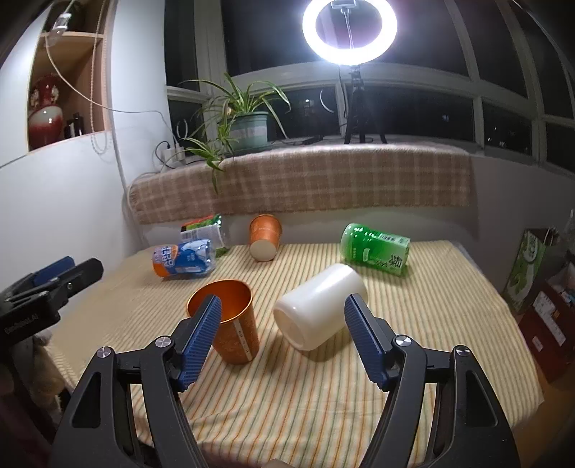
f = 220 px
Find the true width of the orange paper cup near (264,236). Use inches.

Just about 2.4 in.

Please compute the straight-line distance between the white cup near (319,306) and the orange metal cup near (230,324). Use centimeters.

Roughly 9.1 cm.

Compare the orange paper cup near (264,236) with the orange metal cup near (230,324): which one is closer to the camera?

It's the orange metal cup.

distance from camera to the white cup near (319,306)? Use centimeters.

Depth: 21.8 cm.

